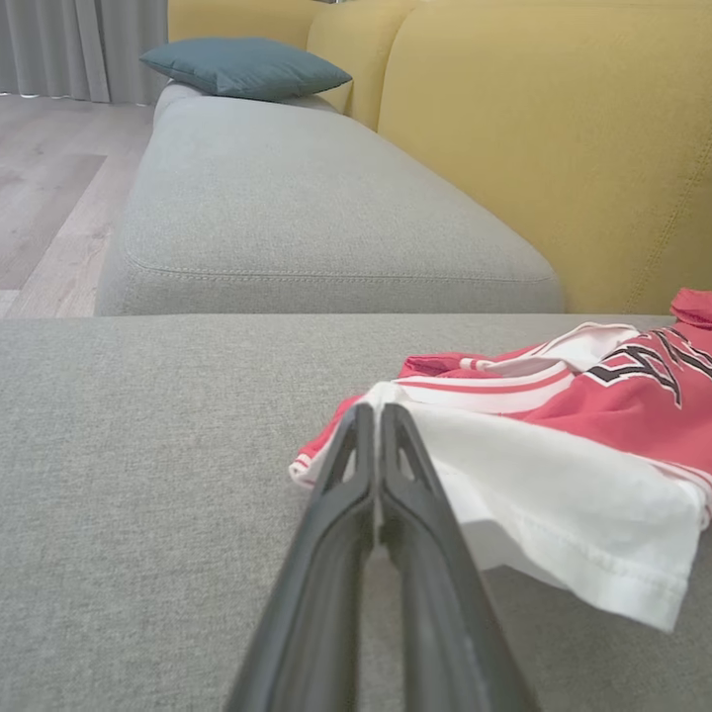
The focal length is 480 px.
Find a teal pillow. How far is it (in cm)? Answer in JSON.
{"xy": [249, 67], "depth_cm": 134.0}
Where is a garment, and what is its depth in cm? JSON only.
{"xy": [618, 428], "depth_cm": 21.2}
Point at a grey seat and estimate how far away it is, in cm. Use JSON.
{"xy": [21, 497], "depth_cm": 18.3}
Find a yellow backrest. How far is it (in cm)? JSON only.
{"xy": [658, 127], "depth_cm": 53.7}
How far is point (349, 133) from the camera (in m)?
1.097
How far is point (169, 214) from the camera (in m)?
0.531
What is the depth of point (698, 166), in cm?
51.4
